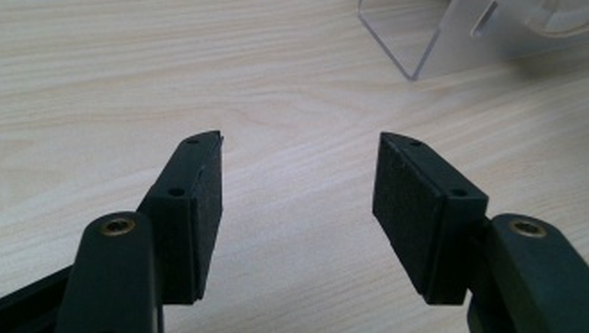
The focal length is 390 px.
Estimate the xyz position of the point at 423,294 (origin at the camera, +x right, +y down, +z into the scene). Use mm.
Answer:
(28, 28, 87)

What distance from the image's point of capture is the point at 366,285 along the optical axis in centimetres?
15.2

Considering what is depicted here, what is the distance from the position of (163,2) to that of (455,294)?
0.224 meters

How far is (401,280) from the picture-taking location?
0.156 m

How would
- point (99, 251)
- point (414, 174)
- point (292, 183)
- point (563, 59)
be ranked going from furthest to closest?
1. point (563, 59)
2. point (292, 183)
3. point (414, 174)
4. point (99, 251)

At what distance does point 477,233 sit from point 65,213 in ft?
0.471

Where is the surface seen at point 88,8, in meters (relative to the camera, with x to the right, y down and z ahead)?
(-0.120, -0.092, 0.218)

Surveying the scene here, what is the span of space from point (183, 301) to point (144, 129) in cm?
11.3

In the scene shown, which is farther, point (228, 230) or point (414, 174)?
point (228, 230)

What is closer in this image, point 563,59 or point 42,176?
point 42,176

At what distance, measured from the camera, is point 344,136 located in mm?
193

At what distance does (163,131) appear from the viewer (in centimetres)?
17.7

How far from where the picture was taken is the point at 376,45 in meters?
0.238

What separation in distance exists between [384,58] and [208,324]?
0.574 feet

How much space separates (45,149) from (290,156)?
0.108 metres

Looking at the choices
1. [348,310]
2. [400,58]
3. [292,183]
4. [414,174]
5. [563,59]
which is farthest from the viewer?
[563,59]

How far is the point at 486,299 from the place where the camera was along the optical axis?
74 millimetres

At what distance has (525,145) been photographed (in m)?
0.210

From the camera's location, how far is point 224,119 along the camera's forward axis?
187mm

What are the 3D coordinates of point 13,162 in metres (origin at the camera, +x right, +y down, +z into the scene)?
(-0.118, -0.002, 0.156)

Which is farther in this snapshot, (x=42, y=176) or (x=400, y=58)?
(x=400, y=58)

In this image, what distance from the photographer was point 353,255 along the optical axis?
0.519 feet

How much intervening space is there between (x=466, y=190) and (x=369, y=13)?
0.201 metres
